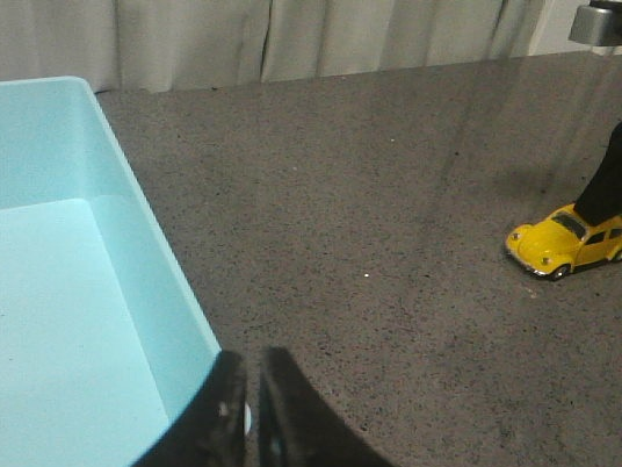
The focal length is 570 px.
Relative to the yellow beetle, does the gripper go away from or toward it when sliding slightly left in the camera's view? away from
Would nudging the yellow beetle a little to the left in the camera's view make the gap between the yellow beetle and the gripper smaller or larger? smaller
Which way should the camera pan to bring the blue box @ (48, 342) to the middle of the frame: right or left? left
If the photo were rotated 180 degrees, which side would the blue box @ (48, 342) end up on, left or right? right
